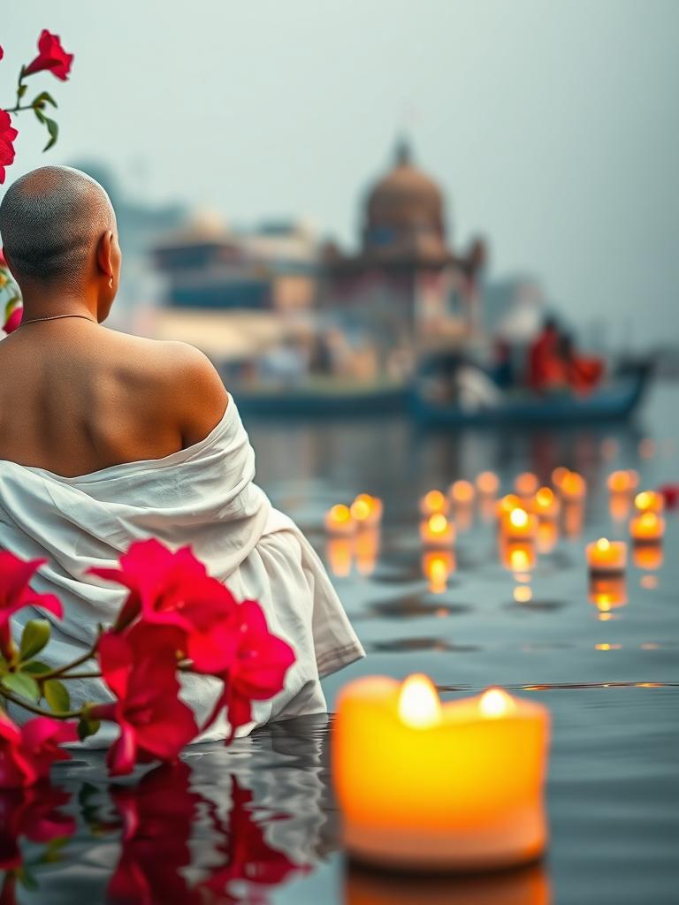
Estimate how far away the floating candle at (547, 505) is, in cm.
588.7
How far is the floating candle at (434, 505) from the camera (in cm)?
563.9
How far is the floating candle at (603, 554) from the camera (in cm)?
432.0
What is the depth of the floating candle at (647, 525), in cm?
518.8
